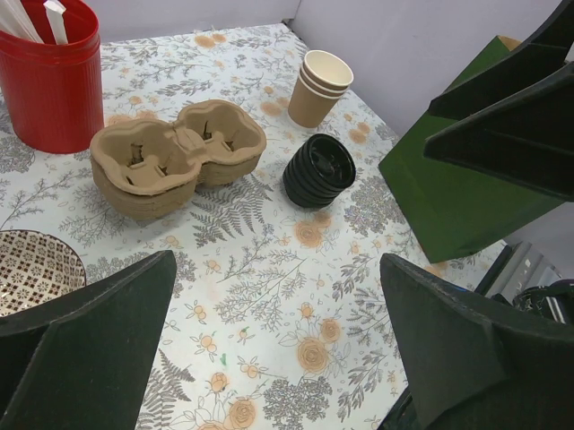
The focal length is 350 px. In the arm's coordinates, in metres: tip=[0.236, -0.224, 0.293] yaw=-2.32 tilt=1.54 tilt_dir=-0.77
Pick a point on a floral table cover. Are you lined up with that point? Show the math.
Floral table cover: pixel (278, 340)
Going straight down, the gripper lands at: (179, 390)
Offset right in the image ≈ 0.104 m
Offset up in the image ≈ 0.063 m
Image right, in the arm's axes = (cos(yaw), sin(yaw)) = (cos(-2.32), sin(-2.32)) = (-0.681, -0.732)
Image up, in the arm's axes = (-sin(yaw), cos(yaw)) = (0.732, -0.681)
Move = offset right * image right + offset up * image up = 0.104 * (-0.681, -0.732) + 0.063 * (0.732, -0.681) = (-0.025, -0.119) m
Goal = tip + move = (0.236, -0.224) + (-0.025, -0.119) = (0.211, -0.343) m
Distance to move = sqrt((-0.025)^2 + (-0.119)^2) = 0.122 m
Lined up (within 0.02 m)? 0.122 >= 0.02, so no
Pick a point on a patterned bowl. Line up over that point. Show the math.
Patterned bowl: pixel (40, 268)
Going straight down, the gripper lands at: (179, 390)
Offset right in the image ≈ -0.157 m
Offset up in the image ≈ 0.093 m
Image right, in the arm's axes = (cos(yaw), sin(yaw)) = (cos(-2.32), sin(-2.32)) = (-0.681, -0.732)
Image up, in the arm's axes = (-sin(yaw), cos(yaw)) = (0.732, -0.681)
Move = offset right * image right + offset up * image up = -0.157 * (-0.681, -0.732) + 0.093 * (0.732, -0.681) = (0.175, 0.052) m
Goal = tip + move = (0.236, -0.224) + (0.175, 0.052) = (0.411, -0.172) m
Distance to move = sqrt(0.175^2 + 0.052^2) = 0.183 m
Lined up to begin with (within 0.02 m)? 0.183 >= 0.02, so no
